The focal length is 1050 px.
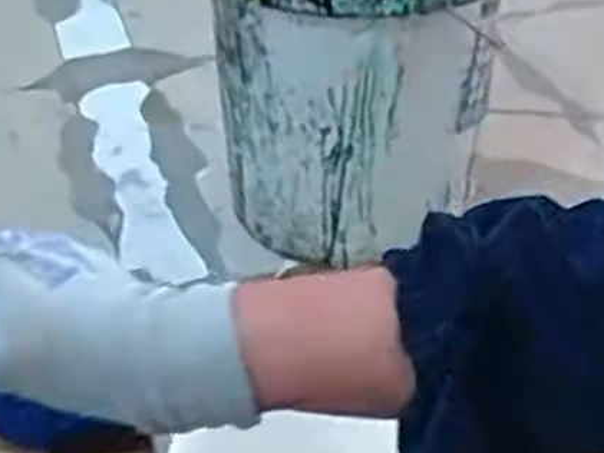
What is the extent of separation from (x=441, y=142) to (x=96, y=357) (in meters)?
0.68

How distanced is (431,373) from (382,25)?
550 mm

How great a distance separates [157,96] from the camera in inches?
51.40

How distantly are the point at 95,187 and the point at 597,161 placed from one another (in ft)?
1.88

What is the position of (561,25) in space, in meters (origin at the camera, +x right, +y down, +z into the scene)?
(0.392, -0.304, 1.548)

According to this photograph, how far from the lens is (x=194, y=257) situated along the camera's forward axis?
3.524 ft

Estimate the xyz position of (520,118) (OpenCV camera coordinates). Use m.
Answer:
(0.257, -0.127, 1.220)

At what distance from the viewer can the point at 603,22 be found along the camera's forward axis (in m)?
1.56

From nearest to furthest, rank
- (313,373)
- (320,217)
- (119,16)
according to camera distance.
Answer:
(313,373)
(320,217)
(119,16)

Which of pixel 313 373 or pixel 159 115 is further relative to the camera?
pixel 159 115

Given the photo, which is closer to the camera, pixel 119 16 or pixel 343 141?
pixel 343 141

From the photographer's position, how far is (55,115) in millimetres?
1257

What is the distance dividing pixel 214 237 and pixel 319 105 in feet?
0.78

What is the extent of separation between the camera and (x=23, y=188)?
1220 mm

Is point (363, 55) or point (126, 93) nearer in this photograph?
point (363, 55)

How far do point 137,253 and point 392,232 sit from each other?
0.26 meters

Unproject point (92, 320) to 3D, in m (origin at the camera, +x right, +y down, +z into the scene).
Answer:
(-0.070, 0.031, 0.368)

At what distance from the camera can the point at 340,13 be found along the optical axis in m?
0.88

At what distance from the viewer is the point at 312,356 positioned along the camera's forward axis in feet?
1.21

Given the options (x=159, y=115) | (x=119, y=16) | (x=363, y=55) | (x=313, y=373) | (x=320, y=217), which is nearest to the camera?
(x=313, y=373)

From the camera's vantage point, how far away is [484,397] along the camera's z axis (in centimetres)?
38.0

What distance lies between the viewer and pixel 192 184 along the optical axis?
3.887ft

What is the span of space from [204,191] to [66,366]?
823 millimetres
